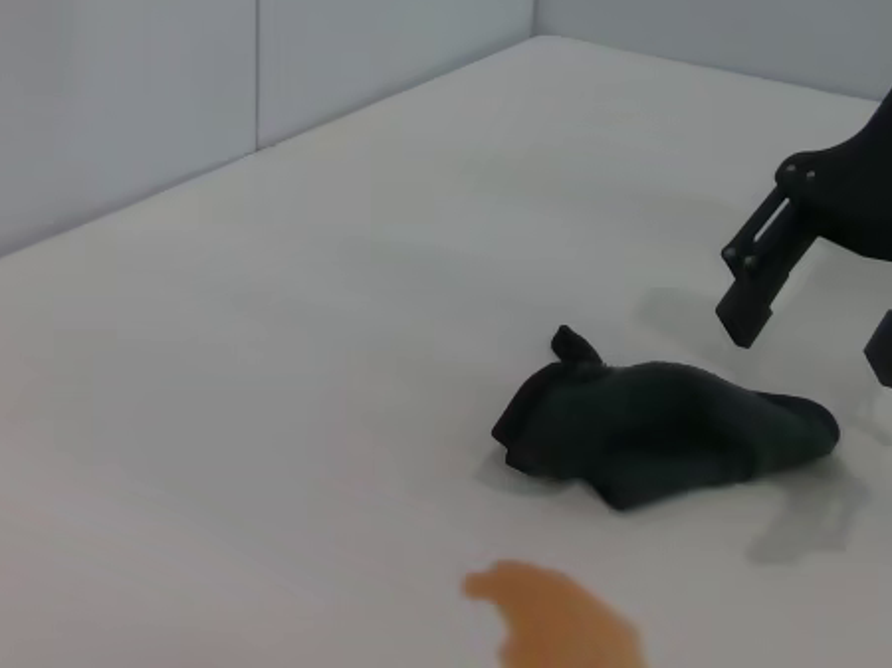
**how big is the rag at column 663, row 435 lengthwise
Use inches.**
4.4in

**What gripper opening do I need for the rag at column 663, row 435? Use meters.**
0.058m

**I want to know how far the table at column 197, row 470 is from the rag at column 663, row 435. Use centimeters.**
18.2cm

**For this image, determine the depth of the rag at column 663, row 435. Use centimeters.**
47.6cm

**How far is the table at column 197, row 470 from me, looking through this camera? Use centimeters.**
46.9cm

